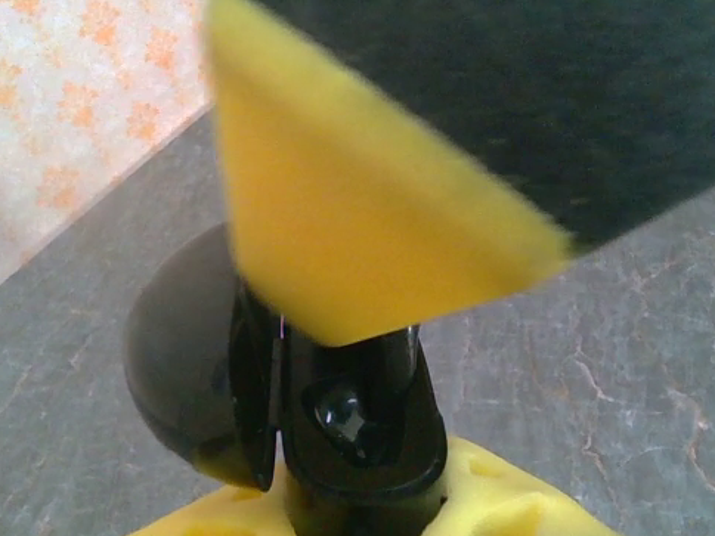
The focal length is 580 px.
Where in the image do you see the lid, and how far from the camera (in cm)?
(180, 358), 6.2 cm

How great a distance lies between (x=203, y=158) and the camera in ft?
2.322

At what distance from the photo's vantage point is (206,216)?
2.049 feet

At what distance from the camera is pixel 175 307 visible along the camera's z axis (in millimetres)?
68

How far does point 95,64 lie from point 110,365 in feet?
1.164

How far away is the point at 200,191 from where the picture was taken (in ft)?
2.159

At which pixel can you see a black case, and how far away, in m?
(359, 490), 0.066 m

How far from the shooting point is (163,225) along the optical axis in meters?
0.622

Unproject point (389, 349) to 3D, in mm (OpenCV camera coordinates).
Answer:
(4, 11, 81)

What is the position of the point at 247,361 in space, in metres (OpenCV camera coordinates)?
(-0.013, 0.011, 0.067)

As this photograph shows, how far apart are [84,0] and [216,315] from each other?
0.677 m

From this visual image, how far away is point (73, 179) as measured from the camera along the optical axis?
2.124 feet

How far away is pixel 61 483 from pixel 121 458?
0.045 m

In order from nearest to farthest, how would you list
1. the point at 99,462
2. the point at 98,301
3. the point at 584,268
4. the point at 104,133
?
the point at 99,462 → the point at 584,268 → the point at 98,301 → the point at 104,133

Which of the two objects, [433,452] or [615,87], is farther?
[433,452]

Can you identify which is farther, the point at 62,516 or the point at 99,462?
the point at 99,462

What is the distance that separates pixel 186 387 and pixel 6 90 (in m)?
0.623

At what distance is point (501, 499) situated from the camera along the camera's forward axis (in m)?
0.070

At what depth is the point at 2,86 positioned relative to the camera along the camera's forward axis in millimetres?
554
